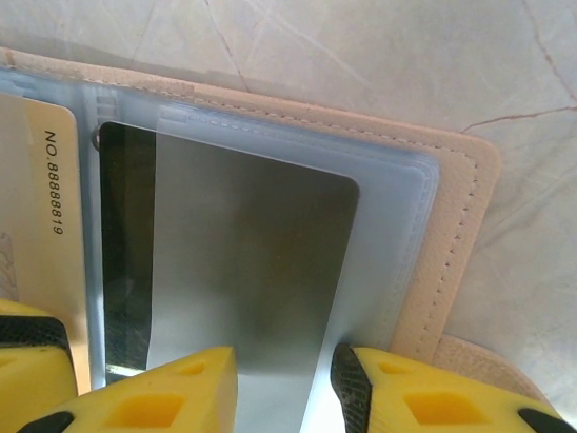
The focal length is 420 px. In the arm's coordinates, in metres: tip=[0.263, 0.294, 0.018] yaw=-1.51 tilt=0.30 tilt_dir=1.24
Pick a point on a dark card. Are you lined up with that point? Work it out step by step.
Dark card: pixel (250, 262)
Going straight down, the gripper lands at: (295, 360)
Gap right in the image ~ -0.010 m
Gap up in the image ~ 0.024 m
Image right, in the arm's axes = (cos(yaw), sin(yaw)) = (cos(-1.51), sin(-1.51)) = (0.061, -0.998)
Image up, in the arm's axes = (-sin(yaw), cos(yaw)) = (0.998, 0.061)
Move = gap right * image right + gap up * image up = -0.010 * (0.061, -0.998) + 0.024 * (0.998, 0.061) = (0.023, 0.011) m
New position = tip + move = (0.263, 0.294) + (0.023, 0.011) = (0.286, 0.305) m
Distance to move = sqrt(0.023**2 + 0.011**2) = 0.025 m
Lined up (within 0.02 m)? 0.025 >= 0.02, so no
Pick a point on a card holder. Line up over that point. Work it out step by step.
Card holder: pixel (449, 242)
Going straight down, the gripper lands at: (295, 360)
Gap right in the image ~ 0.030 m
Gap up in the image ~ 0.031 m
Image right, in the arm's axes = (cos(yaw), sin(yaw)) = (cos(-1.51), sin(-1.51)) = (0.061, -0.998)
Image up, in the arm's axes = (-sin(yaw), cos(yaw)) = (0.998, 0.061)
Move = gap right * image right + gap up * image up = 0.030 * (0.061, -0.998) + 0.031 * (0.998, 0.061) = (0.033, -0.028) m
New position = tip + move = (0.263, 0.294) + (0.033, -0.028) = (0.296, 0.266) m
Distance to move = sqrt(0.033**2 + (-0.028)**2) = 0.043 m
Lined up to begin with (within 0.02 m)? 0.043 >= 0.02, so no
